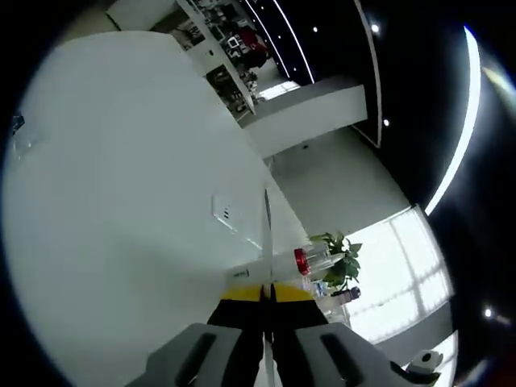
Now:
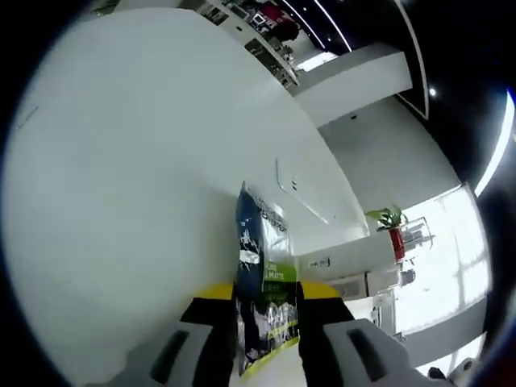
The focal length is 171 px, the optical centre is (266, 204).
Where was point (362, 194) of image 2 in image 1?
[308, 220]
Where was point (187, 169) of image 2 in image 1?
[144, 202]
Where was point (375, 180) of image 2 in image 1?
[321, 207]
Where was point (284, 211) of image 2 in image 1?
[213, 239]
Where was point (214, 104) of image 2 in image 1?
[167, 146]
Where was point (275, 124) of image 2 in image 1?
[217, 161]
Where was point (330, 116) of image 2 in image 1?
[281, 145]
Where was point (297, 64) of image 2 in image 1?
[259, 92]
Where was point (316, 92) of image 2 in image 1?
[271, 121]
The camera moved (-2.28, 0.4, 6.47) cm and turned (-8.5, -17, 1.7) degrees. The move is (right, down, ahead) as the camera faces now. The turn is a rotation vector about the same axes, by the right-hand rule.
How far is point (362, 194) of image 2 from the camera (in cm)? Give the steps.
Same point in image 1: (308, 220)
Lens distortion: too large to triangulate
Depth ~ 225.0 cm
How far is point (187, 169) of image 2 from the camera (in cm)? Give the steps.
Same point in image 1: (144, 202)
Lens distortion: too large to triangulate
Depth ~ 12.9 cm
